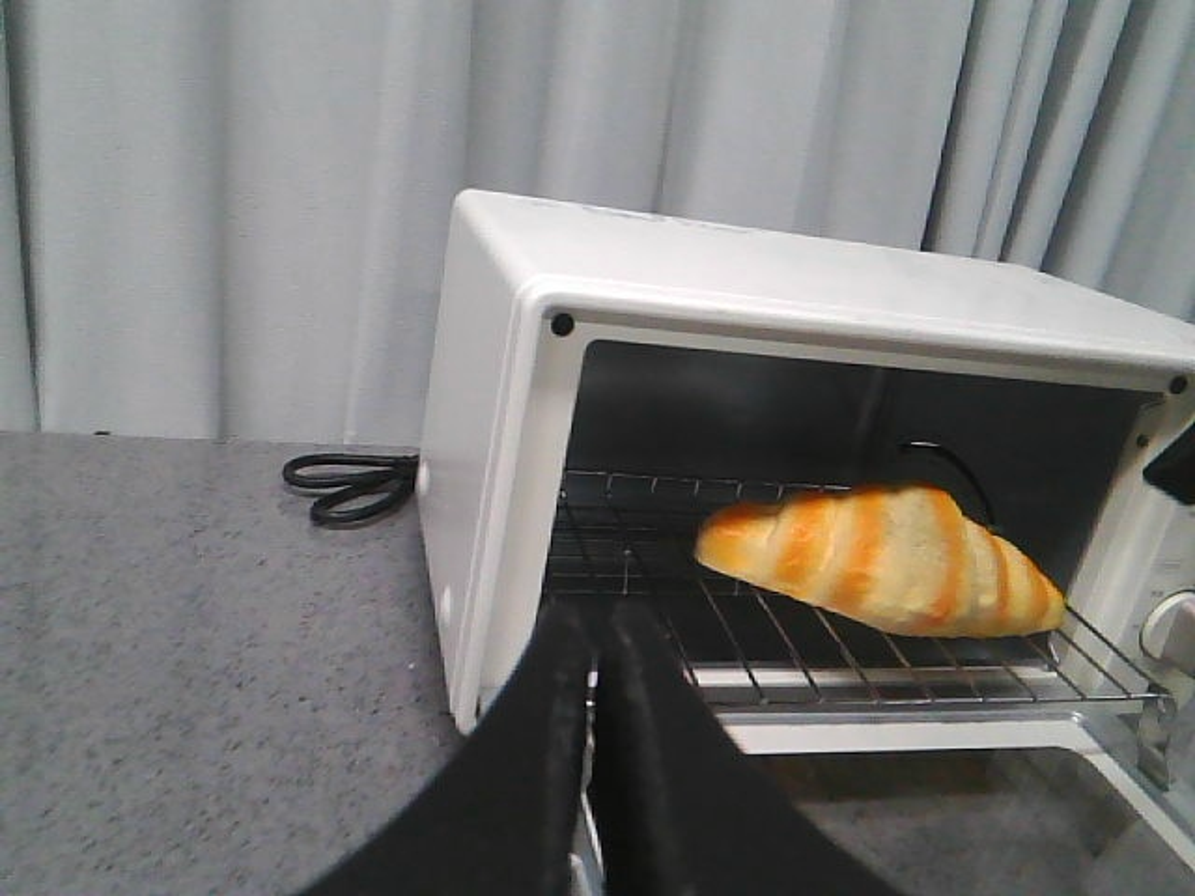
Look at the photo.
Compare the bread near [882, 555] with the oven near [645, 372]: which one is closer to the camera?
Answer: bread
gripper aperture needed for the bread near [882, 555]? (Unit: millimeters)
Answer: 58
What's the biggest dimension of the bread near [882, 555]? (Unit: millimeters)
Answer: 137
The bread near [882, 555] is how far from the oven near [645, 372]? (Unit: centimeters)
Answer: 22.0
